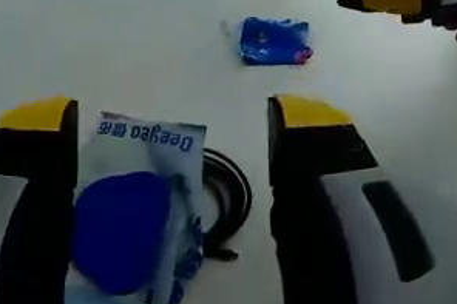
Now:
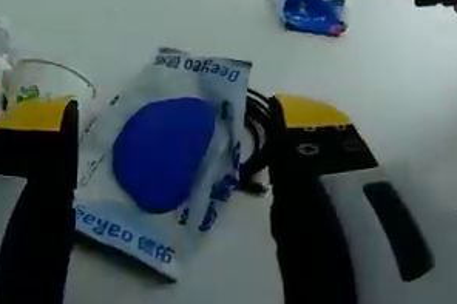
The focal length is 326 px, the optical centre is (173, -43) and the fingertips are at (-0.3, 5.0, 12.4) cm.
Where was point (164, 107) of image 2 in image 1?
[114, 183]
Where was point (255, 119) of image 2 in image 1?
[217, 179]
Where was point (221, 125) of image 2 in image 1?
[178, 200]
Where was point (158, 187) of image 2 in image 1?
[119, 269]
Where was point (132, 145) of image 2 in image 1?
[85, 227]
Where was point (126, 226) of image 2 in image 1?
out of view
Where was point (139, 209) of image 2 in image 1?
[101, 292]
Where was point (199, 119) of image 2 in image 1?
[153, 195]
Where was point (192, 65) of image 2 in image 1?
[139, 133]
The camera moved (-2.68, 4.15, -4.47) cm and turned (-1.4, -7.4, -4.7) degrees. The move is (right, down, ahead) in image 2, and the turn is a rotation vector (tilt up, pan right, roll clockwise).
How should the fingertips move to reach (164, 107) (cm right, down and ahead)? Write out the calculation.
Match in image 1: (114, 183)
Lens distortion: too large to triangulate
Estimated depth: about 26.7 cm
Right of the camera: about -0.8 cm
Down from the camera: about 13.2 cm
Offset = (right, down, depth) - fingertips = (-0.8, 13.2, 26.7) - (-0.3, 5.0, 12.4) = (-0.5, 8.2, 14.3) cm
Is that point where the fingertips would close? no
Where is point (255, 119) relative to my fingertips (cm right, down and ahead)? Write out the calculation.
Match in image 1: (217, 179)
Lens distortion: too large to triangulate
Estimated depth: about 29.9 cm
Right of the camera: about 8.5 cm
Down from the camera: about 16.7 cm
Offset = (right, down, depth) - fingertips = (8.5, 16.7, 29.9) - (-0.3, 5.0, 12.4) = (8.8, 11.7, 17.5) cm
Is that point where the fingertips would close? no
